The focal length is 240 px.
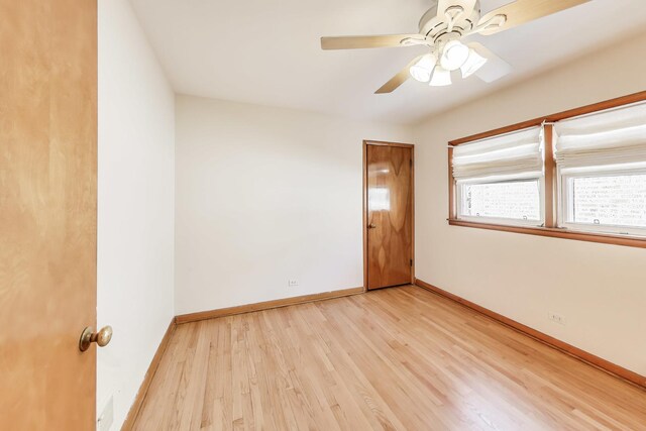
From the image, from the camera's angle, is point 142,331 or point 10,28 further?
point 142,331

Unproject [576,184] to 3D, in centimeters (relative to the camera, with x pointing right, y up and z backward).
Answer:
(210, 26, -203)

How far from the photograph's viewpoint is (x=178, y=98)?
248 cm

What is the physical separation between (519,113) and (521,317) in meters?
1.91

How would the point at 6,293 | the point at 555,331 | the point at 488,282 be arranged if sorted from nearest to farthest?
the point at 6,293, the point at 555,331, the point at 488,282

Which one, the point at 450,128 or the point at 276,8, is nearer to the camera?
the point at 276,8

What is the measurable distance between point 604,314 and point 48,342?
2964 mm

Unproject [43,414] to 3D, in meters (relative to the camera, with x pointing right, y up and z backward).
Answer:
(-0.56, -0.40, -0.49)

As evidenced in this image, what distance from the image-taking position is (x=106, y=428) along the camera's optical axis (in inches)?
43.2

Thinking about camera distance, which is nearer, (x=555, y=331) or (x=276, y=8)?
(x=276, y=8)

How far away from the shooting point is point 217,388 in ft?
5.40

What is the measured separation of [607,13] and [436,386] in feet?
8.23

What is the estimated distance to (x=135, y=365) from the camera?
1.47 metres

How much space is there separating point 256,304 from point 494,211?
2842mm

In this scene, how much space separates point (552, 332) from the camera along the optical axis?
2070 mm

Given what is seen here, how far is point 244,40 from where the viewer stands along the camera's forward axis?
1.67 metres

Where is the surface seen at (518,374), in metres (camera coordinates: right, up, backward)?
(1.39, -1.14, -1.74)

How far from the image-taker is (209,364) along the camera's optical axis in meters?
1.87

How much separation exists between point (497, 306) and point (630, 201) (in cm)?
135

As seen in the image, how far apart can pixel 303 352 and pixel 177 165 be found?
7.06ft

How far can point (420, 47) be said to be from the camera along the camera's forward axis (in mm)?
1737

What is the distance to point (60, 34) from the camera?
1.86 ft

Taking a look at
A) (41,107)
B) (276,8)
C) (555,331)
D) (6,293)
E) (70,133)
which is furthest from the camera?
(555,331)
